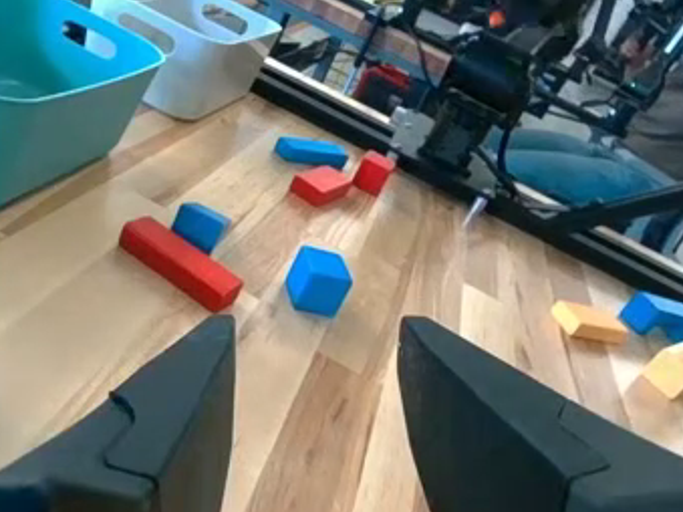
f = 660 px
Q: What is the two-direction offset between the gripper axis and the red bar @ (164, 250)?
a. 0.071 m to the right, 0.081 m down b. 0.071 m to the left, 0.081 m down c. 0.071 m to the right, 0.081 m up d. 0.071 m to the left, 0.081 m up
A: b
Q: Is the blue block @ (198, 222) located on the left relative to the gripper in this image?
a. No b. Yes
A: b
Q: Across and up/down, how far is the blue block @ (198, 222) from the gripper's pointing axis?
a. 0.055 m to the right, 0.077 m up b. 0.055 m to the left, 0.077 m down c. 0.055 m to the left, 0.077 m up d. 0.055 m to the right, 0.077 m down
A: b
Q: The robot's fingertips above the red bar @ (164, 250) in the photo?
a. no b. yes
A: a
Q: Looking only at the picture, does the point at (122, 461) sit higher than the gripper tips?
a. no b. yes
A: a
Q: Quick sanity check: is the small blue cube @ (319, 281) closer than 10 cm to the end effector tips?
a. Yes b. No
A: b
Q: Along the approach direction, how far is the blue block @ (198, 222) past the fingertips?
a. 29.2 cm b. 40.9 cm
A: a
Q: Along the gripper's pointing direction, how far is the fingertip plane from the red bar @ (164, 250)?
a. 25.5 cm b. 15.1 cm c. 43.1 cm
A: a
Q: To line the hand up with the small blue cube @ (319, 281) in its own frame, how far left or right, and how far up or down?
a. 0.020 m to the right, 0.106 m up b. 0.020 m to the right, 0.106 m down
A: b
